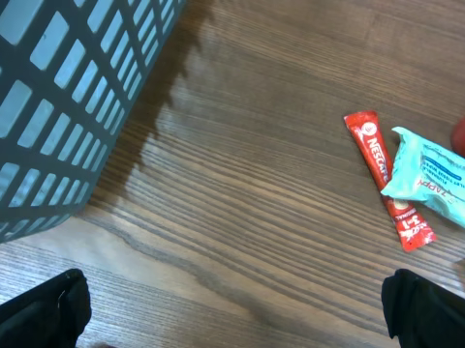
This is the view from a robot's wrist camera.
### How far is the teal packet seen at (437, 179) displaced sideways from the gripper fingers?
Right: 190 mm.

### The teal packet seen at (437, 179): how far in front of the fingers, along the direction the hand points?
200 mm.

### Whether the red stick sachet is to the gripper's right. Answer yes or no.
Yes.

